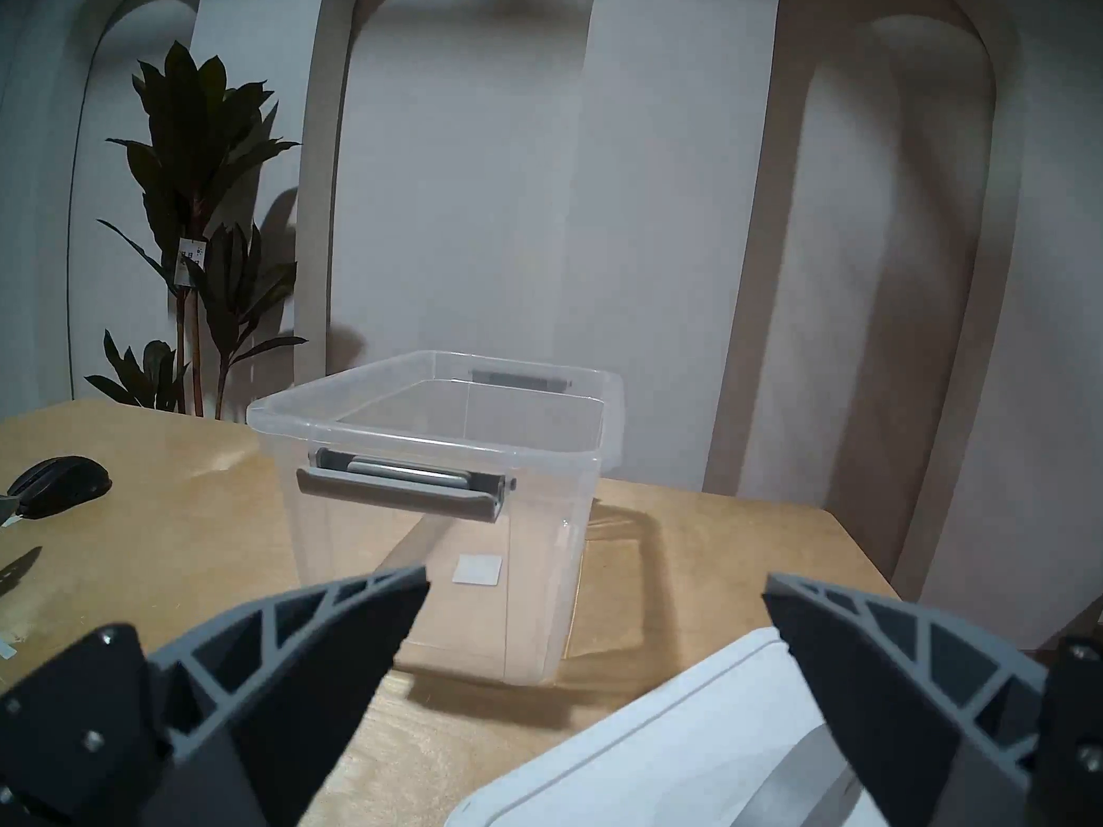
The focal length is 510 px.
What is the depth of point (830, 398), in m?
1.668
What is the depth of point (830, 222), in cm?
154.4
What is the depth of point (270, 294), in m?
1.376
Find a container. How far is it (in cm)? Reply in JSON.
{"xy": [455, 463], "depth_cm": 23.9}
